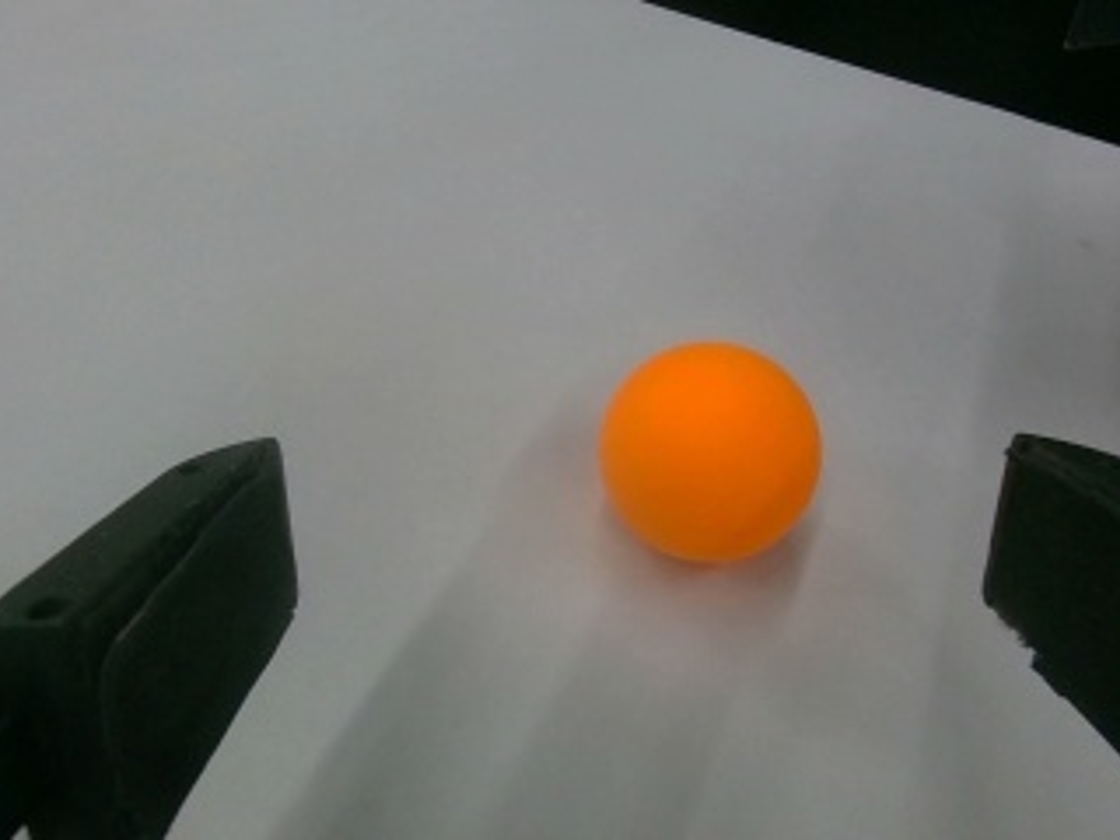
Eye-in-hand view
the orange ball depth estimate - 12.4 cm.
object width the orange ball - 3.8 cm.
